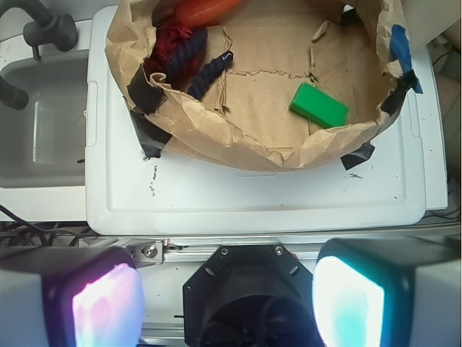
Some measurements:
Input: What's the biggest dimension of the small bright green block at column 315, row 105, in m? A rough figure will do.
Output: 0.06 meters
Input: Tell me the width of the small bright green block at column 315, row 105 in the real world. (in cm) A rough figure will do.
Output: 3 centimeters
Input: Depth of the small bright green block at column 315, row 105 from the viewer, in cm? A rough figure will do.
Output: 26 centimeters
